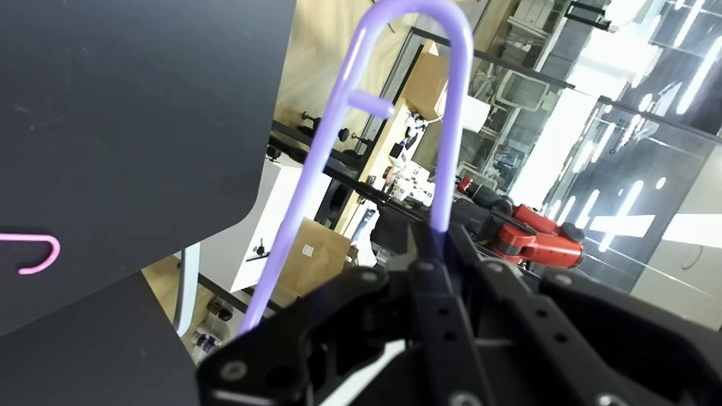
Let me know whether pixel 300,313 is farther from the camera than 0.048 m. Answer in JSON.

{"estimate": true}

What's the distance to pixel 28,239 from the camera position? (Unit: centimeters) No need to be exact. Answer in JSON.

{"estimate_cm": 49}

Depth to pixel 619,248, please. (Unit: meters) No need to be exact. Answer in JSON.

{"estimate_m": 4.06}

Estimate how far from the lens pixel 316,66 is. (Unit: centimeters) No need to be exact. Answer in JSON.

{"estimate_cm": 234}

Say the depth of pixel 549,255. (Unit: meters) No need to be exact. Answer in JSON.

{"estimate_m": 2.22}

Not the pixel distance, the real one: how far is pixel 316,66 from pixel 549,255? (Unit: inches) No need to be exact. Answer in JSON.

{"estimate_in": 65}

